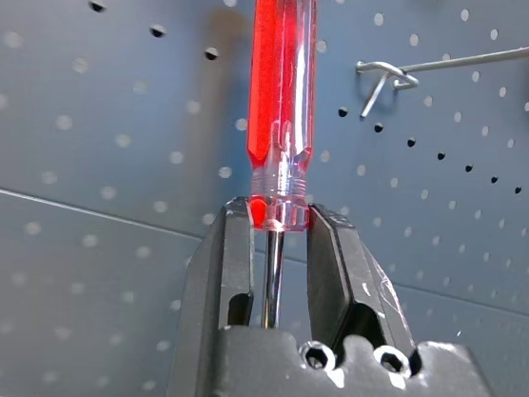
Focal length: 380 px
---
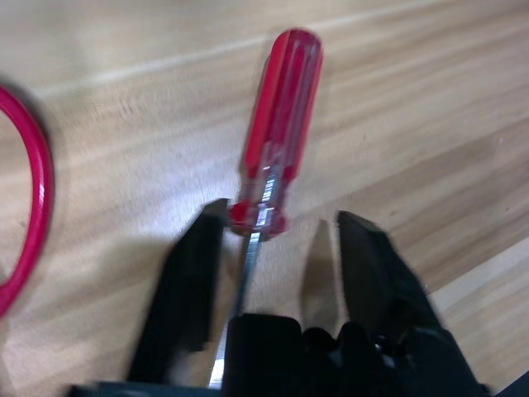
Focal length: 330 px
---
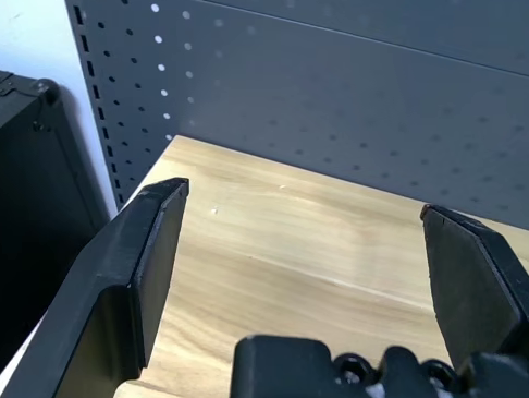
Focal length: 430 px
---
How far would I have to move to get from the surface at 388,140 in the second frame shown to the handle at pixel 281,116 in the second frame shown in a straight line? ~5.5 centimeters
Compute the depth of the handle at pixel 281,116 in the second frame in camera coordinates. Roughly 12.5 centimeters.
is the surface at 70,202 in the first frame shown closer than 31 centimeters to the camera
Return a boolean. True
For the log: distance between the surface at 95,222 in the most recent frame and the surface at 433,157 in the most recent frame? It comes to 57.2 centimeters.
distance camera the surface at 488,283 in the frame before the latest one Looks like 14.1 centimeters.
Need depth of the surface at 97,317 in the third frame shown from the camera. That's 7.4 centimeters.
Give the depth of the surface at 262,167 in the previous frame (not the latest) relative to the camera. It's about 11.7 centimeters away.
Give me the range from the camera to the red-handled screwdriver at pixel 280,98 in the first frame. Approximately 14.5 centimeters.
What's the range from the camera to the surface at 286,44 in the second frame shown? 12.8 centimeters.
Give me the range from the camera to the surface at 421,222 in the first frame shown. I'd say 23.9 centimeters.
